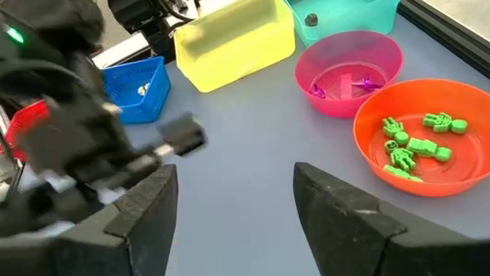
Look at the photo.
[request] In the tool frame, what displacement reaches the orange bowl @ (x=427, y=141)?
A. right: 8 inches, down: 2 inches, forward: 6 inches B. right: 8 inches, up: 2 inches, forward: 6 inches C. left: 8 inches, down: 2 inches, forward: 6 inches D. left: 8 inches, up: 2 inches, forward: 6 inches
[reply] A.
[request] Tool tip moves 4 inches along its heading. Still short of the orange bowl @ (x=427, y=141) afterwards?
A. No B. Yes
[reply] B.
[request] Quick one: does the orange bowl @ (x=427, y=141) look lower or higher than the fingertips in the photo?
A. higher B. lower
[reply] A.
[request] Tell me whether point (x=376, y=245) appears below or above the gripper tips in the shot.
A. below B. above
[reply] A.
